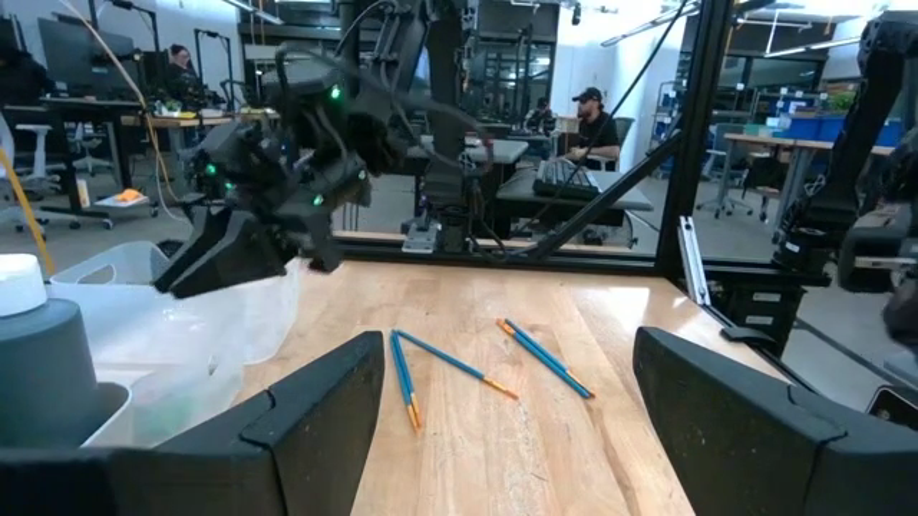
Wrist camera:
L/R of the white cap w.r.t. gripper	Left.
